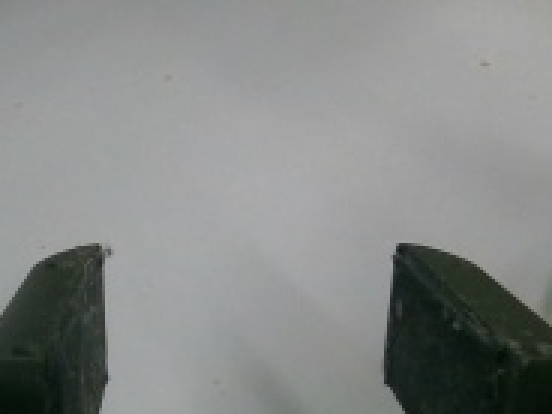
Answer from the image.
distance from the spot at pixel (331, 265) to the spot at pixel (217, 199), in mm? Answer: 41
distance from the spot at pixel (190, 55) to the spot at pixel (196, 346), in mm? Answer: 113
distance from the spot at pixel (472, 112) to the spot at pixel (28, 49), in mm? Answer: 163
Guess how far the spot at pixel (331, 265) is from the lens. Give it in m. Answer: 0.176
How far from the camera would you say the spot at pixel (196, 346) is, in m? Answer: 0.165
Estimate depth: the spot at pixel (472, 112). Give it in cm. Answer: 20.2
